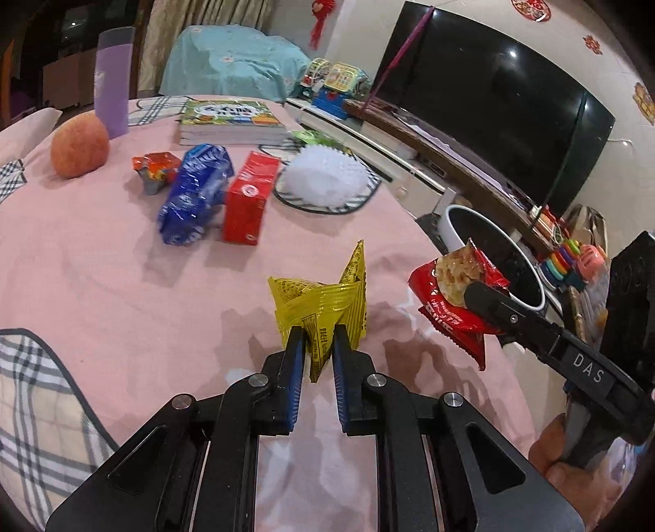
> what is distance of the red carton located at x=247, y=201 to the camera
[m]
0.173
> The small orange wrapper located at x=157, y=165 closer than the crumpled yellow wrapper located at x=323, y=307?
Nope
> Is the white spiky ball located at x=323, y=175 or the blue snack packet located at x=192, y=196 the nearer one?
blue snack packet
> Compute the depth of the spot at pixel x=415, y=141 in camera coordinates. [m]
0.983
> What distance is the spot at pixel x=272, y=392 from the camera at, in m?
0.074
